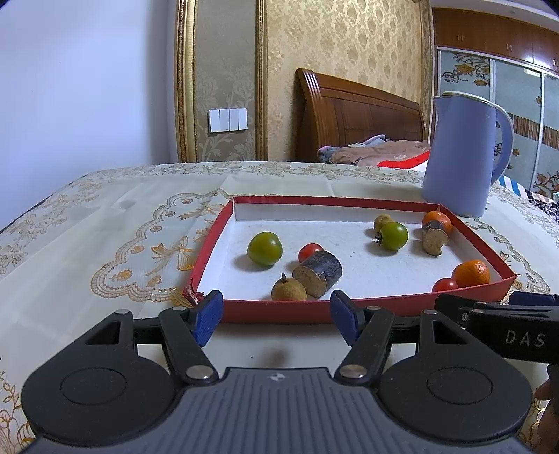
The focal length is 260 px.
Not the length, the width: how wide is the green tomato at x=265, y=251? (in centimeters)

3.4 cm.

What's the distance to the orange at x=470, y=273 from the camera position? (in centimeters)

20.1 cm.

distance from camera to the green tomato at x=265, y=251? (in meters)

0.258 m.

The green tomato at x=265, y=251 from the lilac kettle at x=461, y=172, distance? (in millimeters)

401 mm.

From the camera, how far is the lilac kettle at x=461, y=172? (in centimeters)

39.1 cm.

